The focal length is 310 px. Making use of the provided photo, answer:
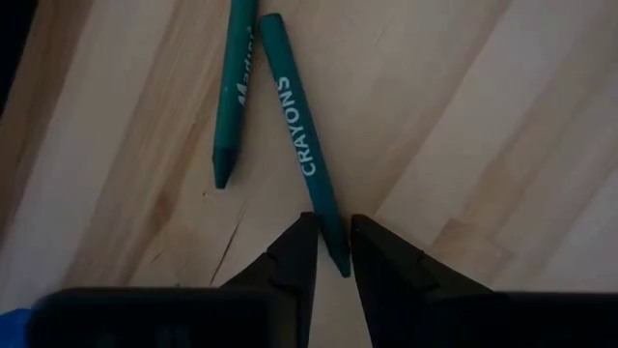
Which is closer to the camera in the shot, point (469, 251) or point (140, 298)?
point (140, 298)

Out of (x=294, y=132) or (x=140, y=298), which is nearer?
(x=140, y=298)

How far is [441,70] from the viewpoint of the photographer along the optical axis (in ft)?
0.313

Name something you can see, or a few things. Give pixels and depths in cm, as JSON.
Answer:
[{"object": "long crayon", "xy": [300, 145], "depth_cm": 9.6}]

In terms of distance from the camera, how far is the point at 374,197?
0.345 ft

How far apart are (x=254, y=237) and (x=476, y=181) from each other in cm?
7.7

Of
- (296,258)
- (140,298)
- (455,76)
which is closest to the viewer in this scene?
(140,298)

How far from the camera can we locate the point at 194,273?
0.378 ft

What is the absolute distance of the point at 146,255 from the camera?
11.5 cm

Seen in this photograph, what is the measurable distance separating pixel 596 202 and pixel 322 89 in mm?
97

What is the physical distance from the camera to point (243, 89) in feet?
0.316

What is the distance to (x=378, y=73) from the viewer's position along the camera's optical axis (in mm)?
97

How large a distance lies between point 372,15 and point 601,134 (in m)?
0.080

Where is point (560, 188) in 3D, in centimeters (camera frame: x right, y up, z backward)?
(8.1, -0.4, -10.1)

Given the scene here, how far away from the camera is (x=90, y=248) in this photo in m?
0.116

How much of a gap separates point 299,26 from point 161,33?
0.145ft

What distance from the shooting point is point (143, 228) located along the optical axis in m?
0.113

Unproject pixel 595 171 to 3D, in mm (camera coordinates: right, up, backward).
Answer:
(91, 2, -99)
